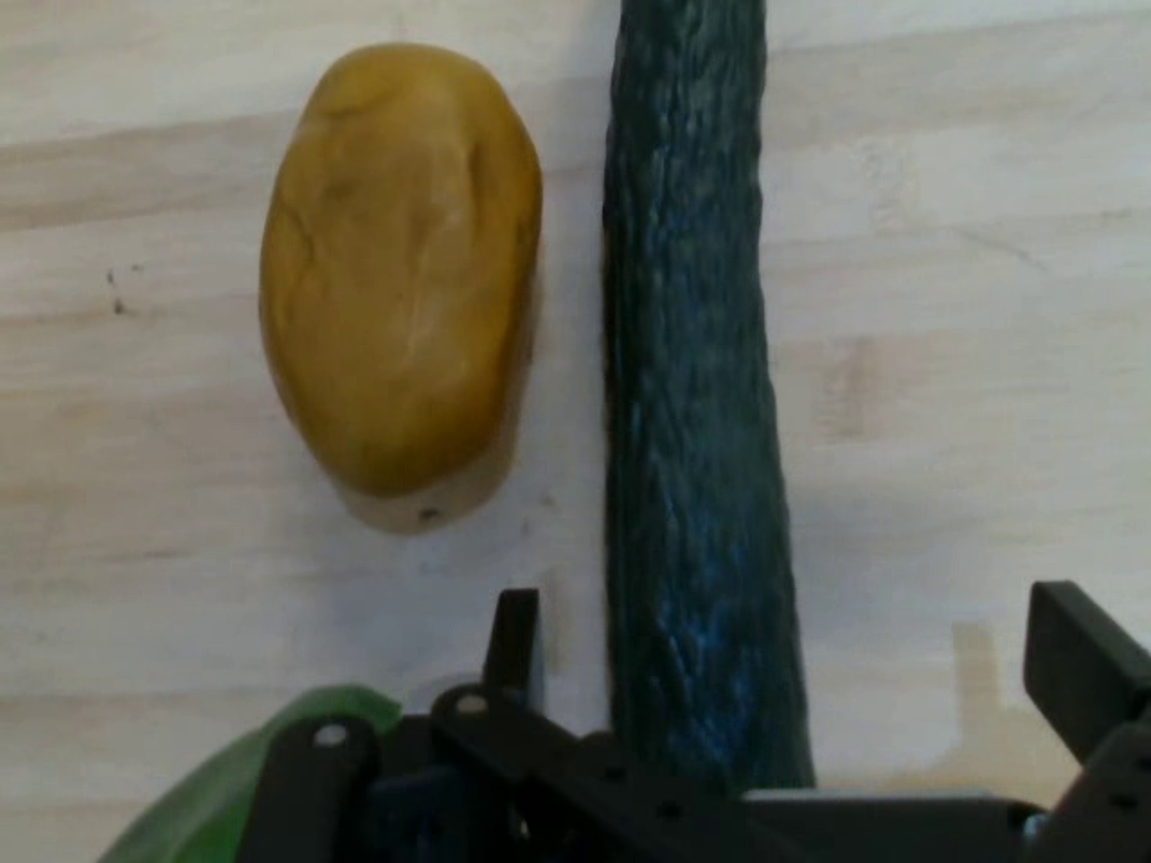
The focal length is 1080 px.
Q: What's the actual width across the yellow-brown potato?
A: 2.1 in
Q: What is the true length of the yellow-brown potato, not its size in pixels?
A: 3.5 in
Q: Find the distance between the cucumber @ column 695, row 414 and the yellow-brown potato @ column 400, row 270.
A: 2.5 in
